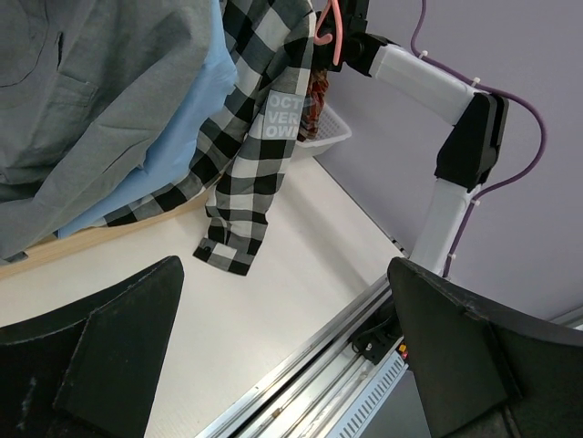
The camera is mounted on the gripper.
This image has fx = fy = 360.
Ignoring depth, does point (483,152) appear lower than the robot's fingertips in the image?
No.

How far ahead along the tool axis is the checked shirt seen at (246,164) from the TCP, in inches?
Estimated 13 in.

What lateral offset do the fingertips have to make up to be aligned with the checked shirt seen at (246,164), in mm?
About 70 mm to the left, I think.

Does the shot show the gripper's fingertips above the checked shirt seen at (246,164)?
No.

